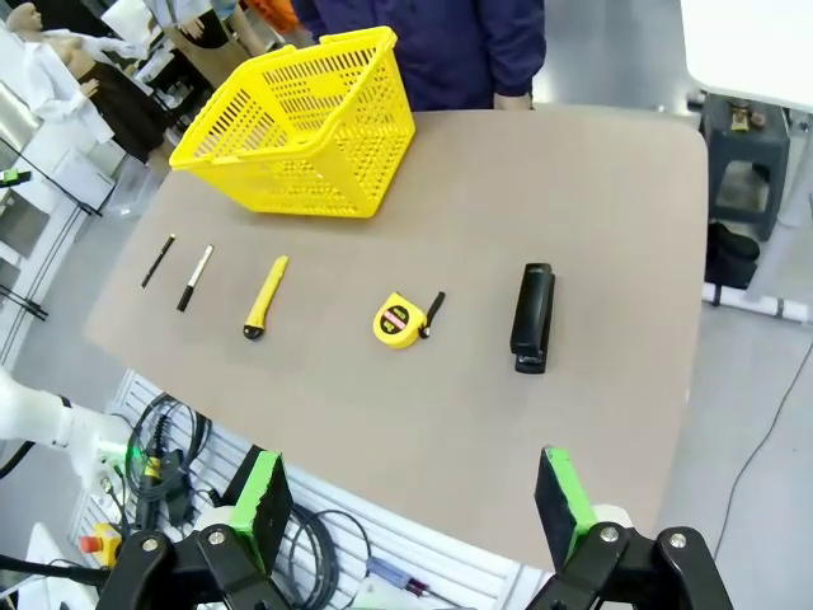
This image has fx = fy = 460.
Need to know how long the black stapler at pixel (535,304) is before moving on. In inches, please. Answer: 4.0 in
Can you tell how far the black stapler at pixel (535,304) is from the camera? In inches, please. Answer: 15.7 in
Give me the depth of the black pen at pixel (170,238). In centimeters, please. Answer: 87.8 cm
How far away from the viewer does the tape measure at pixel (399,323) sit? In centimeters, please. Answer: 48.5 cm
